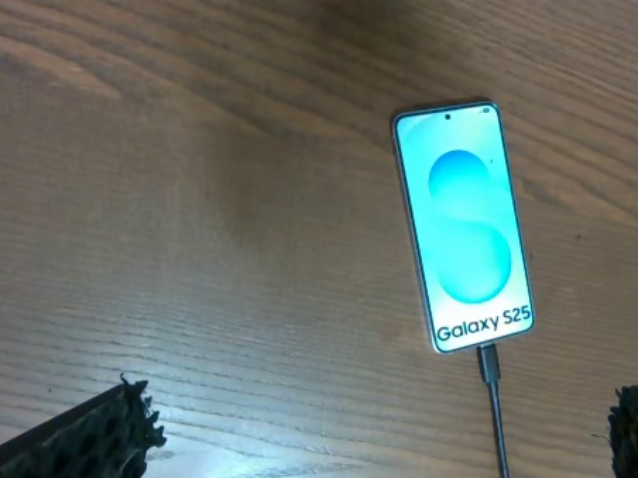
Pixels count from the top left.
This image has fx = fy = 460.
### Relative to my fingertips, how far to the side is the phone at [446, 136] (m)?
0.045 meters right

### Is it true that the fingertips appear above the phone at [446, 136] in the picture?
no

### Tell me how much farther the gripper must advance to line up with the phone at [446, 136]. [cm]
20.6 centimeters

